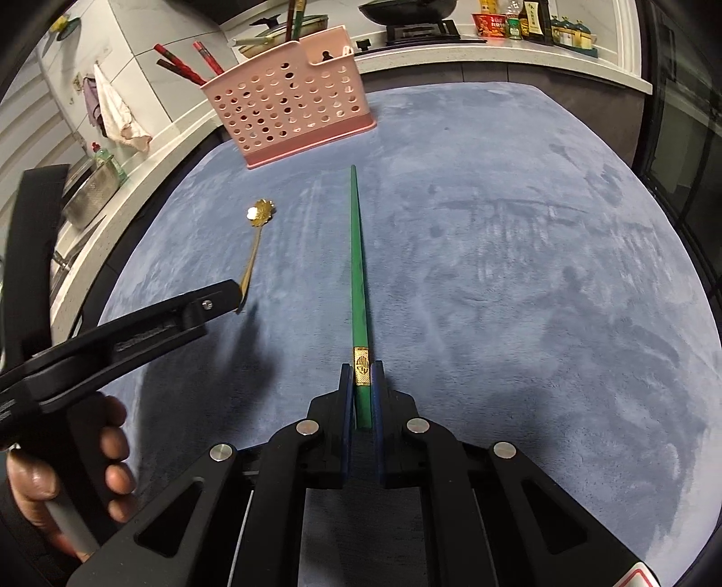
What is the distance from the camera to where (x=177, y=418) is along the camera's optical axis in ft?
0.510

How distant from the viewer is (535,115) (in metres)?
0.245

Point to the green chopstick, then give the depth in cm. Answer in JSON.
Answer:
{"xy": [358, 271], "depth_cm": 16.5}

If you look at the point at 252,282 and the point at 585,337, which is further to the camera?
the point at 252,282

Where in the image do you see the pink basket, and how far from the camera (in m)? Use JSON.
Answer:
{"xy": [289, 113], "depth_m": 0.270}

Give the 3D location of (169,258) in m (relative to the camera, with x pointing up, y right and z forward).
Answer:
(0.054, -0.233, 0.275)

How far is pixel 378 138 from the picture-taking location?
0.277 meters

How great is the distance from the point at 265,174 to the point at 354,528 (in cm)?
35.9

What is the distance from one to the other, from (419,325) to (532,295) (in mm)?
68

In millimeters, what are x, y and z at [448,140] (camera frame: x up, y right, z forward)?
(168, 88, 243)

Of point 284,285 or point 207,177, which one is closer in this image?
point 284,285

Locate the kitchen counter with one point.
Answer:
(496, 54)

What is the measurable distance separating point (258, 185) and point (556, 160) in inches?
12.69

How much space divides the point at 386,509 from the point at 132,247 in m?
0.592

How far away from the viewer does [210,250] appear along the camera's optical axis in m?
0.248

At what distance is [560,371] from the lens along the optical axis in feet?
0.361

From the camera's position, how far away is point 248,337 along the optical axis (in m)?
0.176

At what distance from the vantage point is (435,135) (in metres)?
0.254

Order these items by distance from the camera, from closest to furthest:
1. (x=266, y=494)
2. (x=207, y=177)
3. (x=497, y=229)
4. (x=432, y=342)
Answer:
(x=266, y=494), (x=432, y=342), (x=497, y=229), (x=207, y=177)

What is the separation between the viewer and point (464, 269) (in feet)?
0.516
